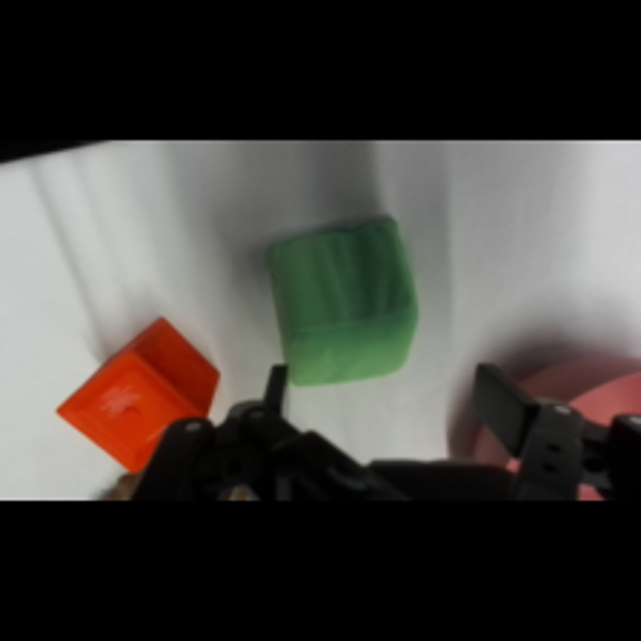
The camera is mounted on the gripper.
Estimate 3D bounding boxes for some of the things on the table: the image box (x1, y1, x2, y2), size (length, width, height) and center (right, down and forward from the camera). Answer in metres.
1. green fabric cube: [266, 217, 418, 386], [0.091, 0.076, 0.047], [0.014, -0.007, 0.205] m

